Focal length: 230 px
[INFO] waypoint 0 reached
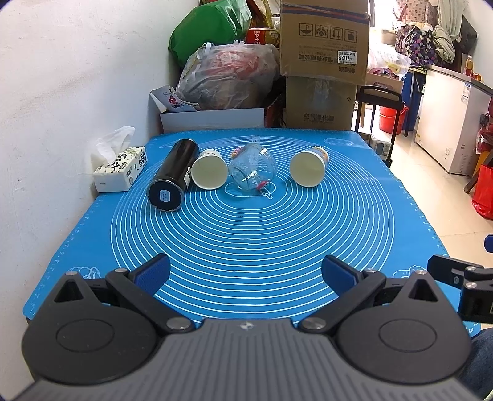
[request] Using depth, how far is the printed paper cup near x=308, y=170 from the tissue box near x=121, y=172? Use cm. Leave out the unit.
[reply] 37.5
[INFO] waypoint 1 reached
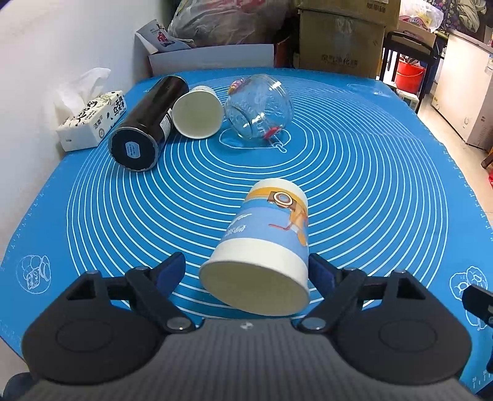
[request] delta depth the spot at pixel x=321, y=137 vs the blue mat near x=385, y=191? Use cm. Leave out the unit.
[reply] 7.1
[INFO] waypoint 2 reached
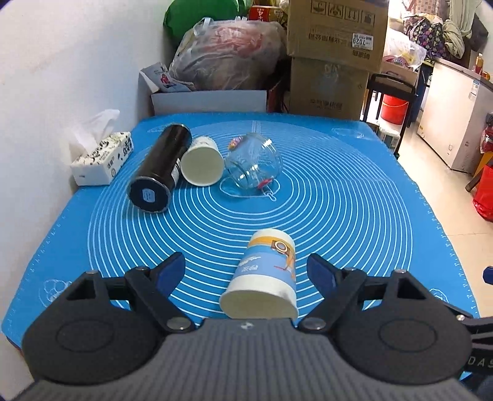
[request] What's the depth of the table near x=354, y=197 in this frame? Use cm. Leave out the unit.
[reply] 35.2
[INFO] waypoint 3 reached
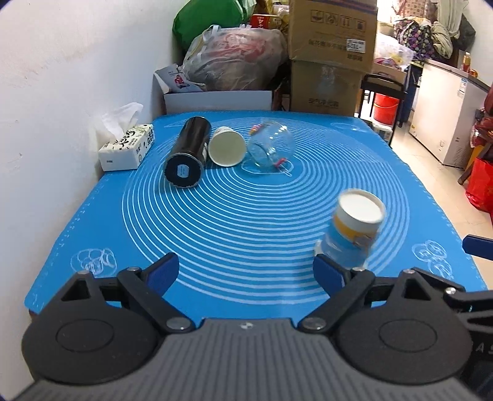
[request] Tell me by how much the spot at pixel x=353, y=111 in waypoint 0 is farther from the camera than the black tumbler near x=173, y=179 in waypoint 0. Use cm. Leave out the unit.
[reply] 32.7
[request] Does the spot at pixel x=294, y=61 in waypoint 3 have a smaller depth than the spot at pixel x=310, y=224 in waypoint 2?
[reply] no
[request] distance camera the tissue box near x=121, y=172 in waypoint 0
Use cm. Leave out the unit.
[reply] 42.6
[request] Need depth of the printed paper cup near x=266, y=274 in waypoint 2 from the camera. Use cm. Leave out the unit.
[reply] 18.2
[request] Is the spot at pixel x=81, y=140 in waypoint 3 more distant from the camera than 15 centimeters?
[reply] yes
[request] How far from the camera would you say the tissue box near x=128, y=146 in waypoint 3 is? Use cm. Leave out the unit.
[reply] 40.3
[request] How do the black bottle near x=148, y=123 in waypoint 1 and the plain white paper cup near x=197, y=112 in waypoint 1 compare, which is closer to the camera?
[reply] black bottle
